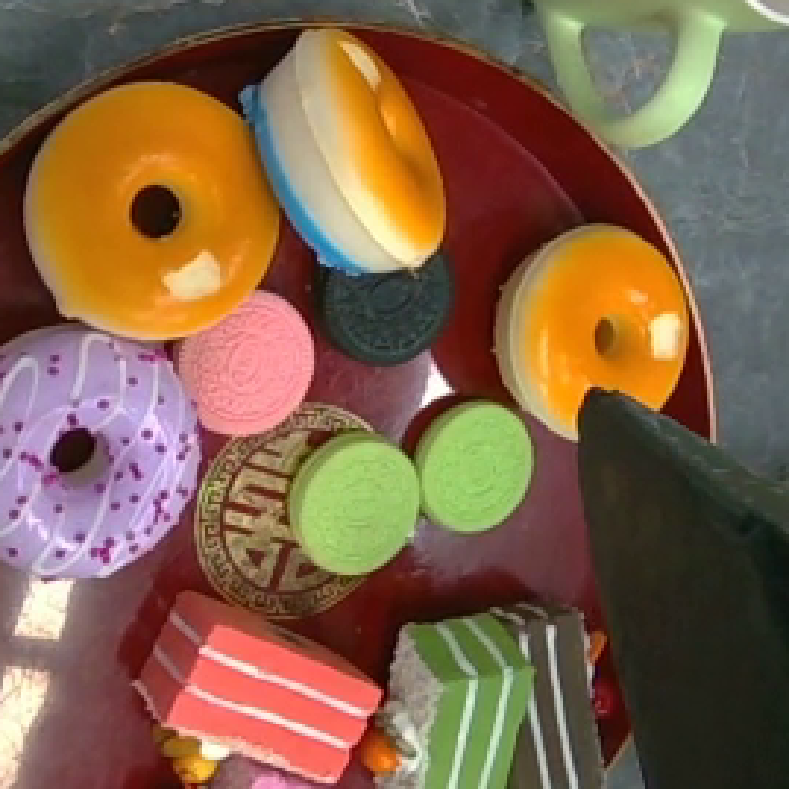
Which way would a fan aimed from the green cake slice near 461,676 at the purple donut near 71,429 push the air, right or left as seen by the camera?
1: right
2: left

2

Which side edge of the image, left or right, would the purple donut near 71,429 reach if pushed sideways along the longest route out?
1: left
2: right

2

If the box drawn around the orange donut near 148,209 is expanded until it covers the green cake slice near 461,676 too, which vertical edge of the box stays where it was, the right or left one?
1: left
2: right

1

